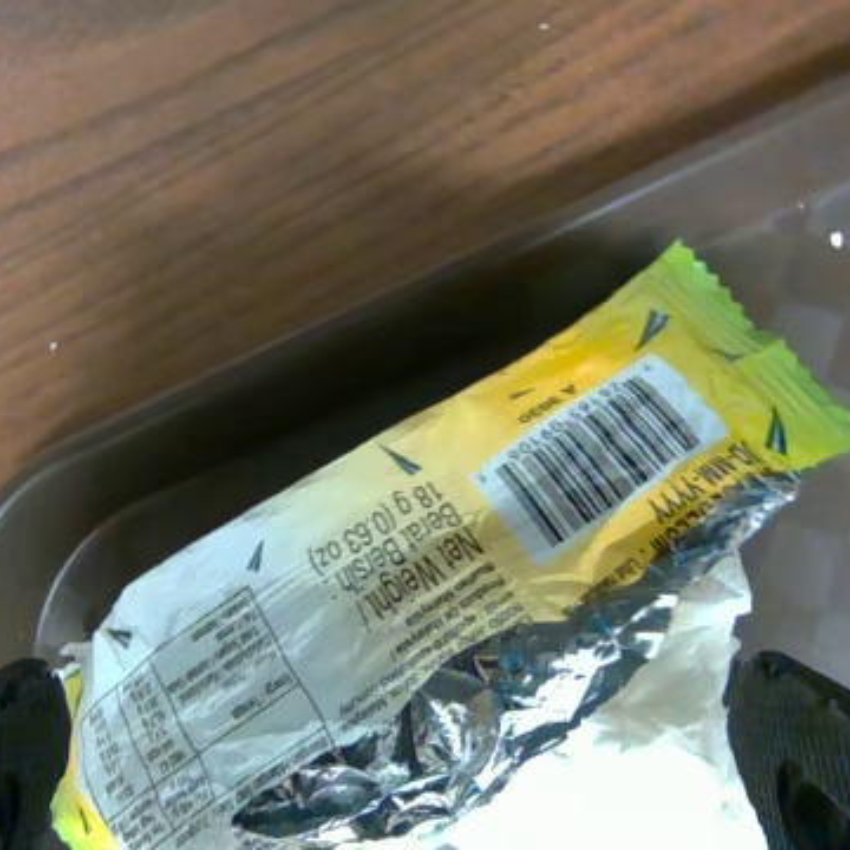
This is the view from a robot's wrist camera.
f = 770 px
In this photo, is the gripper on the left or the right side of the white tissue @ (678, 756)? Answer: left
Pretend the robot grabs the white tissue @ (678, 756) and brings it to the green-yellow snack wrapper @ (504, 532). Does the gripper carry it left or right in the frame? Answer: left
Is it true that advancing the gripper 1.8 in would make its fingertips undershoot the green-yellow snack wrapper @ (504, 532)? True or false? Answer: false
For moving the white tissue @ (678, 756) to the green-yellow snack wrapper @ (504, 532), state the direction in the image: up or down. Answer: up
